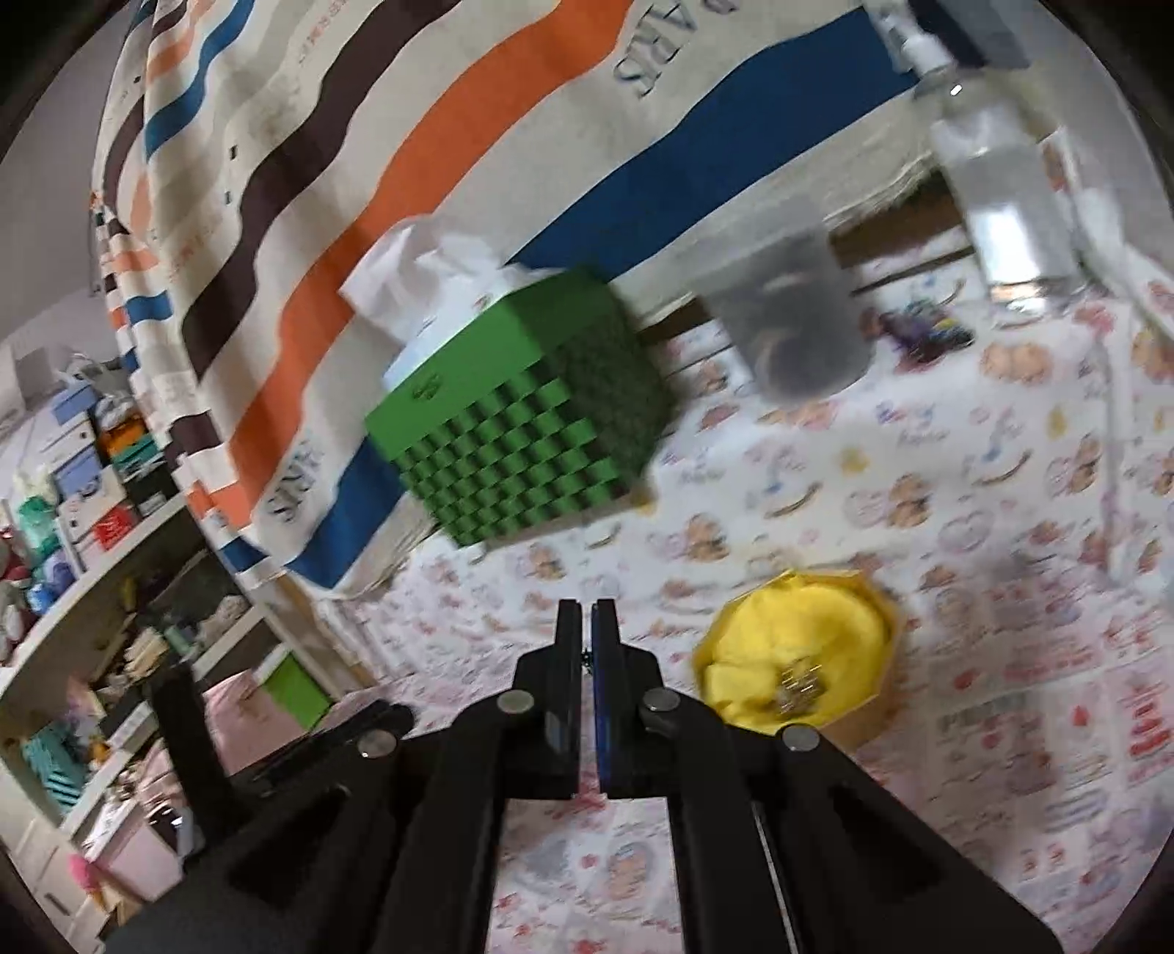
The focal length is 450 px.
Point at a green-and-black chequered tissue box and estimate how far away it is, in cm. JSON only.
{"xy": [536, 419], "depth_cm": 25.1}
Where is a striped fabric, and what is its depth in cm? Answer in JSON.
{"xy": [242, 359], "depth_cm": 35.0}
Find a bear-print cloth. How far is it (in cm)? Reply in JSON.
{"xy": [968, 528], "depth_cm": 19.3}
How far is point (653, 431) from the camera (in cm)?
30.0
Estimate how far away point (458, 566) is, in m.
0.41
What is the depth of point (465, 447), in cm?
28.5
